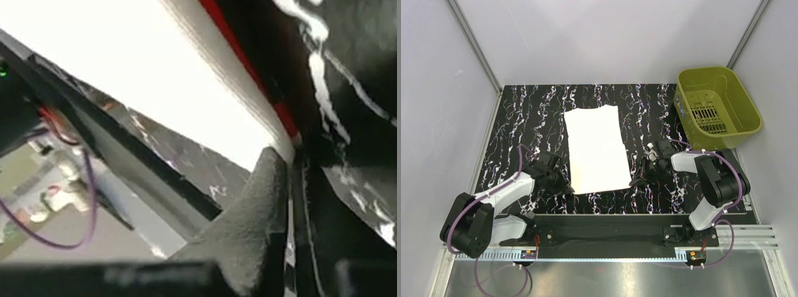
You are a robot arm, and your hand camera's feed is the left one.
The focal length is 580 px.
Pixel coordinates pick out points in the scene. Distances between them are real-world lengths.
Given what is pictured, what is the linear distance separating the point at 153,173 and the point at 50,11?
0.651ft

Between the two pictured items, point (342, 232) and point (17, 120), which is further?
point (17, 120)

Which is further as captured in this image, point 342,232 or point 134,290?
point 342,232

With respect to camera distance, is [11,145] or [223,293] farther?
[11,145]

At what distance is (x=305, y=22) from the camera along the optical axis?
0.103m

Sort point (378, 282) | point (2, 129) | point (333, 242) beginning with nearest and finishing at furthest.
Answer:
point (378, 282), point (333, 242), point (2, 129)

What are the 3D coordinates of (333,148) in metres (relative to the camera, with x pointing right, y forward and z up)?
(0.032, 0.134, 0.000)

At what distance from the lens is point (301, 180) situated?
0.120 metres

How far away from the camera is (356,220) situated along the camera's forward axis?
95 mm

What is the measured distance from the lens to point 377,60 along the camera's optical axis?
0.305 feet

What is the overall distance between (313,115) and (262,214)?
3.8 centimetres

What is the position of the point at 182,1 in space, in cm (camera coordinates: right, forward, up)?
(-0.3, 11.2, 2.9)

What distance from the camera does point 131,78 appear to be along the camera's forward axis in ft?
0.622

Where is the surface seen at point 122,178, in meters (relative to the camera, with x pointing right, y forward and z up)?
(-0.066, 0.543, -0.027)

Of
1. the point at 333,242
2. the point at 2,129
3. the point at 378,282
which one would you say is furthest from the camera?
the point at 2,129

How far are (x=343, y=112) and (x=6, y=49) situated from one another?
47.1cm

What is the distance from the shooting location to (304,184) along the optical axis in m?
0.117

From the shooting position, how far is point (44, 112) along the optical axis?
53.6 cm

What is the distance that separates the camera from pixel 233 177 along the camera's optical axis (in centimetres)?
23.1

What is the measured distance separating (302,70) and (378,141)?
0.071ft

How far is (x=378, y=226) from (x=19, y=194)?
1015 mm

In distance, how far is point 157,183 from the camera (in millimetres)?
404

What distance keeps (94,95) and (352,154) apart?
0.825 feet
